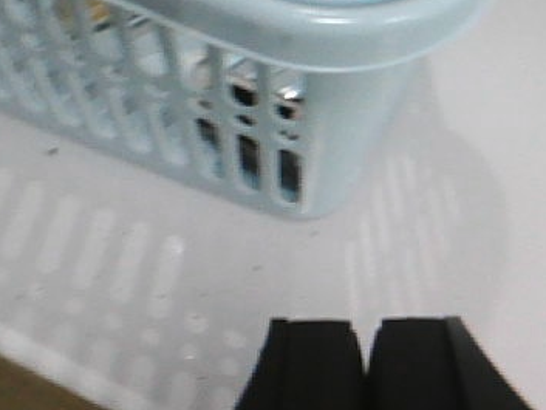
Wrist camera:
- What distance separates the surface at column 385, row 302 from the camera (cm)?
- 37.2 cm.
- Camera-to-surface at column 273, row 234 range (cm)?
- Somewhere near 38.8 cm.
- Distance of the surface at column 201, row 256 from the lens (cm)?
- Roughly 38.2 cm from the viewpoint.
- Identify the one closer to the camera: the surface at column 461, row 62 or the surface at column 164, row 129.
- The surface at column 164, row 129, by the look of it.
